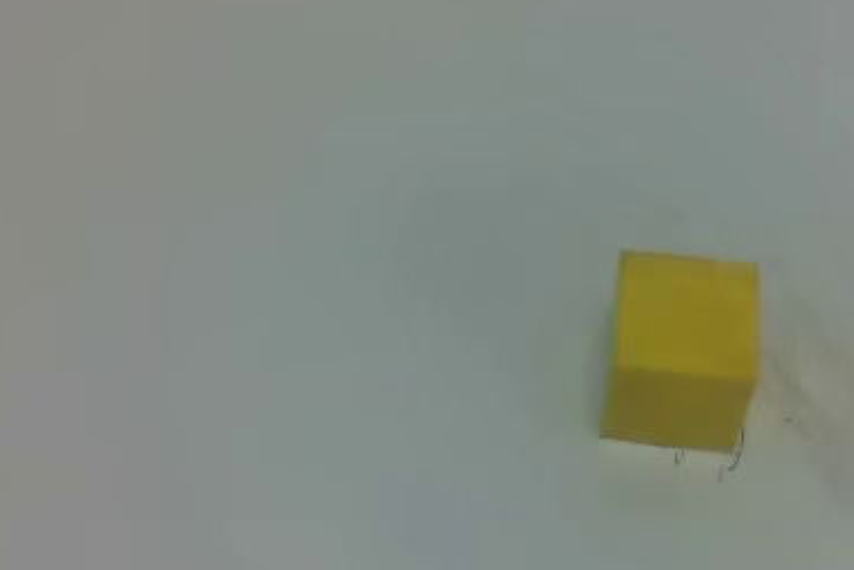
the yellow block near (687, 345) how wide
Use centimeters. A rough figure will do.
4cm
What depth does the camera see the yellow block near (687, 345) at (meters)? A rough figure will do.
0.37m
